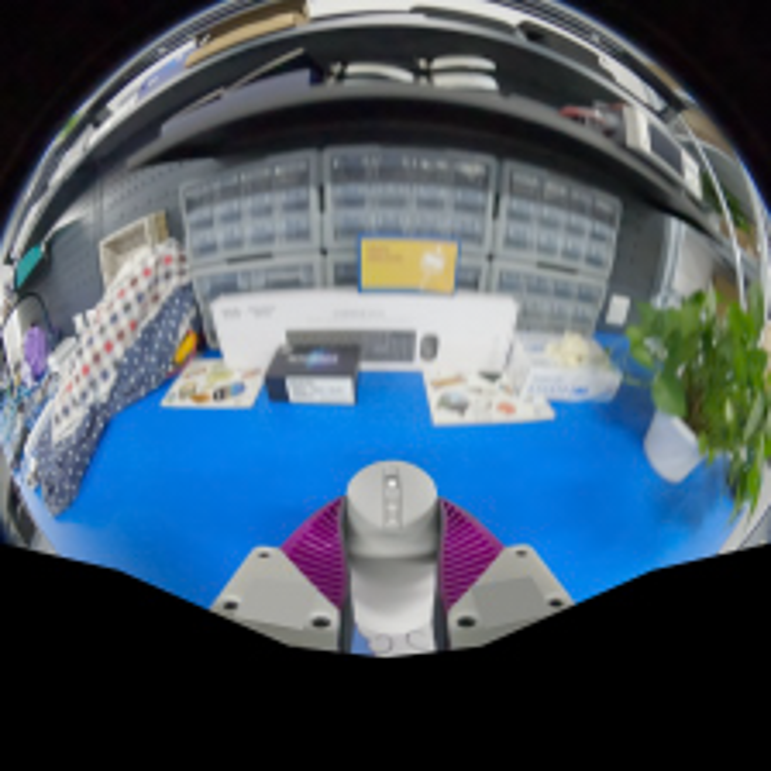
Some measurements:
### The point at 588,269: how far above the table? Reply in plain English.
Its height is 20.8 cm.

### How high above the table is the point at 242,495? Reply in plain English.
Its height is 0.0 cm.

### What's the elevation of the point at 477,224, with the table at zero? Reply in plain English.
It's 25.4 cm up.

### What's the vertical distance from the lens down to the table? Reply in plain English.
The camera is at 30.5 cm.

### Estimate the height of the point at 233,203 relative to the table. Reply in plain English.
Its height is 30.9 cm.

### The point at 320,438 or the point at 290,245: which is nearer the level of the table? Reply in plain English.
It's the point at 320,438.

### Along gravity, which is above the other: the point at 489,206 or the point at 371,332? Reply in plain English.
It's the point at 489,206.

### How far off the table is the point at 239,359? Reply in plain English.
It's 2.2 cm up.

